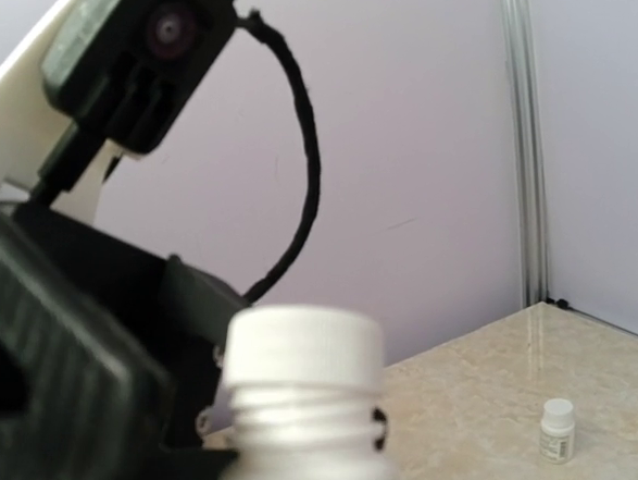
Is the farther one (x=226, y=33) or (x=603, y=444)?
(x=603, y=444)

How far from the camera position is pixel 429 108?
76.4 centimetres

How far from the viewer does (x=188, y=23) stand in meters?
0.14

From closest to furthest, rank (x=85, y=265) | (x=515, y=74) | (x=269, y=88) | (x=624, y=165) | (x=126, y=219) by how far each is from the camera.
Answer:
1. (x=85, y=265)
2. (x=126, y=219)
3. (x=269, y=88)
4. (x=624, y=165)
5. (x=515, y=74)

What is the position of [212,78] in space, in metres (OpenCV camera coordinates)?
(-0.123, -0.186, 0.622)

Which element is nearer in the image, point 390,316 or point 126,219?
point 126,219

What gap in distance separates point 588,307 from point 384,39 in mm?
519

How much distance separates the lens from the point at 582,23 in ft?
2.29

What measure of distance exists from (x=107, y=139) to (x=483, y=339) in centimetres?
72.4

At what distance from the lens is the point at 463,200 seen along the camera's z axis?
2.699ft

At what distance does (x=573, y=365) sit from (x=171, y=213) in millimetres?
535

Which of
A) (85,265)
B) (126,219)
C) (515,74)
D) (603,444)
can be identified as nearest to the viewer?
(85,265)

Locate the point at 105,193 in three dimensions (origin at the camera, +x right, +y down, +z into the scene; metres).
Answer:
(-0.238, -0.052, 0.594)

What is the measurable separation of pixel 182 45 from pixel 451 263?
2.437ft

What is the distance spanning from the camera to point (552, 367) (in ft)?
2.21

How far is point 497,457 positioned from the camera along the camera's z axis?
1.749 feet

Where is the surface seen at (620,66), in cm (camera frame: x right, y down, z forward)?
(39.8, -22.8, 66.4)

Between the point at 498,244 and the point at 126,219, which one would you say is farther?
the point at 498,244

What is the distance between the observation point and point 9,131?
12.8 cm

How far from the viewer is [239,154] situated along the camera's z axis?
65.5 centimetres

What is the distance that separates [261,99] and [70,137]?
0.54 m

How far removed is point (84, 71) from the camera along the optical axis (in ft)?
0.40

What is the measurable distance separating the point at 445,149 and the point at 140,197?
0.43 m
